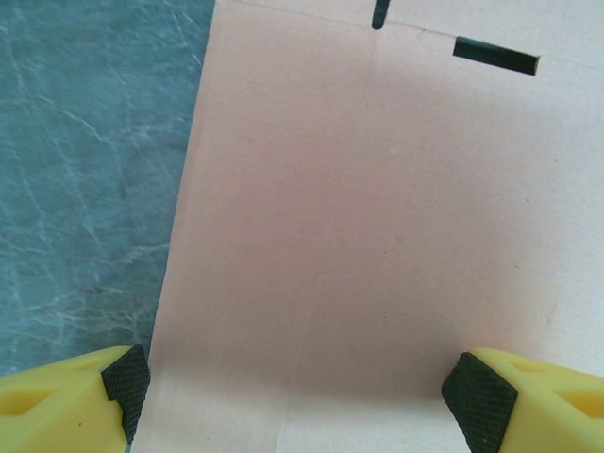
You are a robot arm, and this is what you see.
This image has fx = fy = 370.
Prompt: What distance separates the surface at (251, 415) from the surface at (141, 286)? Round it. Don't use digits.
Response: Four centimetres

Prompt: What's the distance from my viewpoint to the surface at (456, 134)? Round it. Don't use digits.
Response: Nine centimetres

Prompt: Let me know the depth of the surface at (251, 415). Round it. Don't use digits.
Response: Ten centimetres

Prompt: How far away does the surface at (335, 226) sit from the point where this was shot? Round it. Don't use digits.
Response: Nine centimetres

